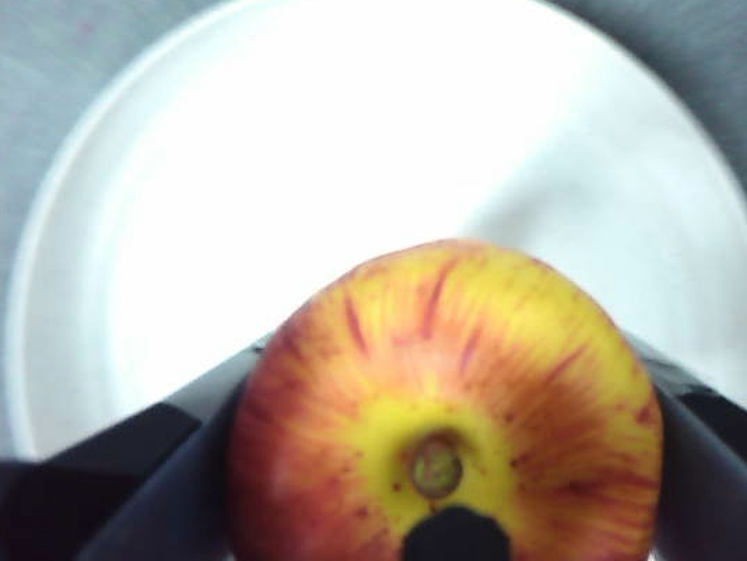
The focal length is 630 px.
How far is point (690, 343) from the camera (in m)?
0.161
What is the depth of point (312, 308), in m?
0.093
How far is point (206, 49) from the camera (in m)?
0.172
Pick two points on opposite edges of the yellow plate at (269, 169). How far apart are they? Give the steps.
Actual span ≈ 19.0 cm
Edge pixels: (29, 220), (739, 189)
Span in pixels = √((739 - 29)² + (220 - 189)²) = 711 px
